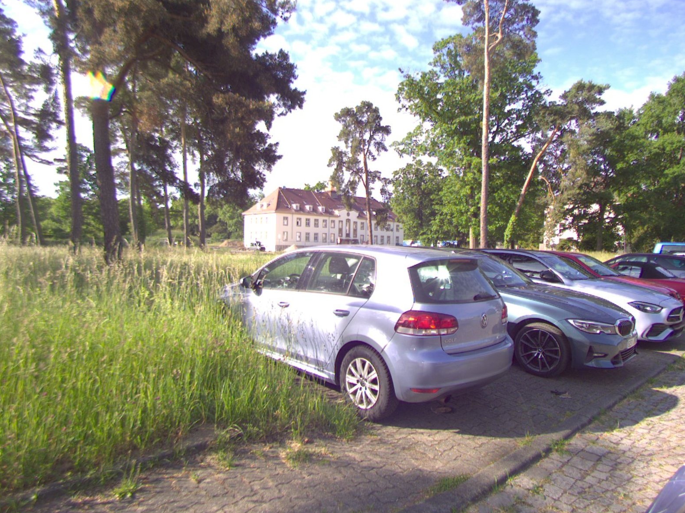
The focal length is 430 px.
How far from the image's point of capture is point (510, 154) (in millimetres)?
51186

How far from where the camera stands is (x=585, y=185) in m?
57.2

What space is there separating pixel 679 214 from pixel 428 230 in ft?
119

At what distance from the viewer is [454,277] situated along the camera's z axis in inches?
183

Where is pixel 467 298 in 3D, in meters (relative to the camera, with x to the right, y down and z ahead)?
(1.11, 0.36, 3.83)

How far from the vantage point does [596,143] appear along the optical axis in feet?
152

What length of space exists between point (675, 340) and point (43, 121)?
1087cm

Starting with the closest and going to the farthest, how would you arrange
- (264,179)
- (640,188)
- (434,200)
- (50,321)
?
(50,321), (264,179), (640,188), (434,200)

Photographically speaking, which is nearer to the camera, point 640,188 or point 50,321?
point 50,321

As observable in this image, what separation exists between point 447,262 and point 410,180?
250 feet

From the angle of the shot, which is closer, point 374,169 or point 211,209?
point 211,209

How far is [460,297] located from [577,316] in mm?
2136

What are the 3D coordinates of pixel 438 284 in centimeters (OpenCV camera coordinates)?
(90, 26, 406)

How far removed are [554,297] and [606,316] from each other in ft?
1.95

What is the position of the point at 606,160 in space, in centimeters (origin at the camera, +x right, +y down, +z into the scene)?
(3453, -1214, 5606)

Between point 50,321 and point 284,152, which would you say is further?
point 284,152

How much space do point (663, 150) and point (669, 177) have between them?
12493mm

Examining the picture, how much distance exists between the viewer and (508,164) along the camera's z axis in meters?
51.2

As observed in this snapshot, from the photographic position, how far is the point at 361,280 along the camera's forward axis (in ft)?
14.1

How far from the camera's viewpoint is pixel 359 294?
396cm

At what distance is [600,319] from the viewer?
4.99 m

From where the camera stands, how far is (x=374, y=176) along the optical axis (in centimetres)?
6356

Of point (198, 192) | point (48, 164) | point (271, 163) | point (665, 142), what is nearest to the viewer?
point (271, 163)
